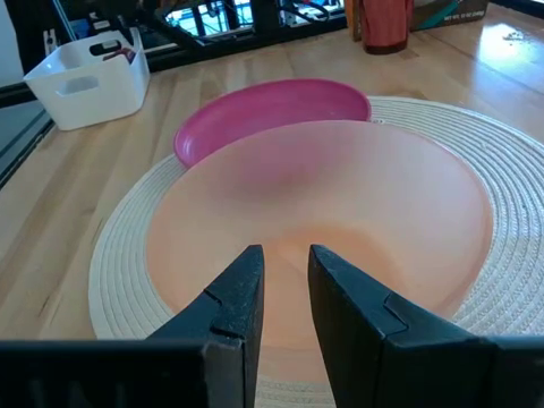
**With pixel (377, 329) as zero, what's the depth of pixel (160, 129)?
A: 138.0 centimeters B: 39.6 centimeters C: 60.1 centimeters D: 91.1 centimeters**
B

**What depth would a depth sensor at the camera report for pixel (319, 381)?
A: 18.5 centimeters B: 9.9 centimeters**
A

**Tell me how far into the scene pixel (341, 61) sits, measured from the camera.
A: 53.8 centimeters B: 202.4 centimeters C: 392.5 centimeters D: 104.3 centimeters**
A

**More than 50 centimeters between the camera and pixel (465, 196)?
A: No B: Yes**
A

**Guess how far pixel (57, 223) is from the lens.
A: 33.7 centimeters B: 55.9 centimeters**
A

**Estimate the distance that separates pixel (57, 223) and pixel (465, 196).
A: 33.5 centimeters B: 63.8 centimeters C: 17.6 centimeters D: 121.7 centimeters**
A

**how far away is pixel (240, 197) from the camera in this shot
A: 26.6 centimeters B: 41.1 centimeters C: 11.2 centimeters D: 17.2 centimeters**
A

